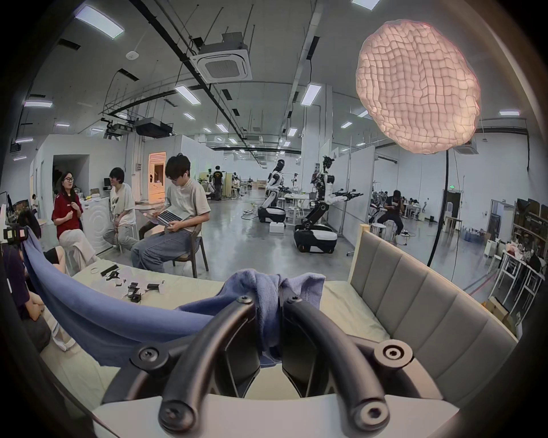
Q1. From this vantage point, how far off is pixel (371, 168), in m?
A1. Somewhere near 2.10 m.

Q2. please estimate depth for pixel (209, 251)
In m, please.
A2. The depth is 2.36 m.

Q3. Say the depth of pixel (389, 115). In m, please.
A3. 0.71 m from the camera.

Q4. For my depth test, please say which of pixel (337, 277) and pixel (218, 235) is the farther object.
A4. Pixel (218, 235) is the farther one.

